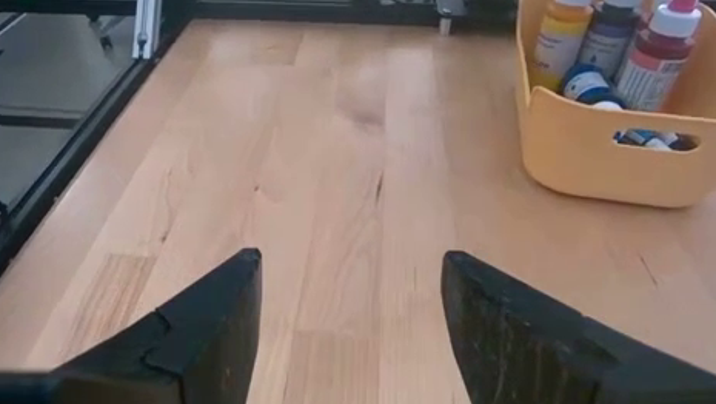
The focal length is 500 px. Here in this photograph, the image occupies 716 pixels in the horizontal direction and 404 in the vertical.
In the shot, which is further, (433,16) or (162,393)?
(433,16)

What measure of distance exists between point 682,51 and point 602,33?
0.175 feet

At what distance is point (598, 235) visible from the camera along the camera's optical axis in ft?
1.107

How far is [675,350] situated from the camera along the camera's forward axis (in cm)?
27.7

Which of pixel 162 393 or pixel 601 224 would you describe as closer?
pixel 162 393

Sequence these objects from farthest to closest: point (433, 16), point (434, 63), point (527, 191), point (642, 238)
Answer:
point (433, 16), point (434, 63), point (527, 191), point (642, 238)

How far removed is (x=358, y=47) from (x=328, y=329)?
34.5 cm

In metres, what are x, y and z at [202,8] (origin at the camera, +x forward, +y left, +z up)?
(0.569, 0.183, 0.227)

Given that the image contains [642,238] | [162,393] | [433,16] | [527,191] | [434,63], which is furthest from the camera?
[433,16]

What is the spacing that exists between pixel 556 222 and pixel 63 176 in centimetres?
35.3

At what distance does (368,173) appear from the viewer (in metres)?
0.374

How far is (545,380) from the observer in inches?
2.81

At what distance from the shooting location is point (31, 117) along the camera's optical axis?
1.746 meters

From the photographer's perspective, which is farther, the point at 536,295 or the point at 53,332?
the point at 53,332

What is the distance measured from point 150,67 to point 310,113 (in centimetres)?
18.9

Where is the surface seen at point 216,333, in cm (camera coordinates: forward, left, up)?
(7.0, 2.0, -1.9)

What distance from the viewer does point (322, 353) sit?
26.1 centimetres

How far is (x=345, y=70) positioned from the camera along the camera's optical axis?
1.605 ft

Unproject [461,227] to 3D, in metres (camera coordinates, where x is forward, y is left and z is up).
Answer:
(0.336, -0.066, -0.016)

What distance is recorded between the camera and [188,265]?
0.980 ft

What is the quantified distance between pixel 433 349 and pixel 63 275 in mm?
221

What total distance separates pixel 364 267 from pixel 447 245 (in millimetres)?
56

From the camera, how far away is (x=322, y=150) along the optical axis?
0.393m
